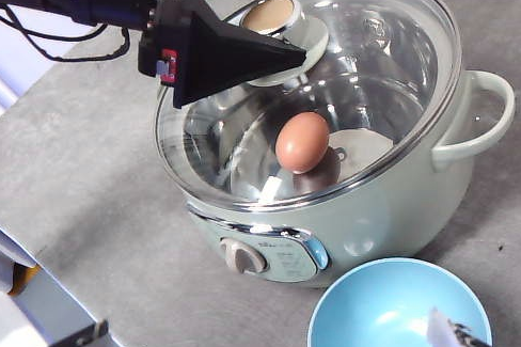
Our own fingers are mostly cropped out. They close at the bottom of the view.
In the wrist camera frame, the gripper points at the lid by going up.
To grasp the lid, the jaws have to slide right.
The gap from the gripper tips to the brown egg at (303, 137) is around 0.292 m.
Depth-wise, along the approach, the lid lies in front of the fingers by 0.341 m.
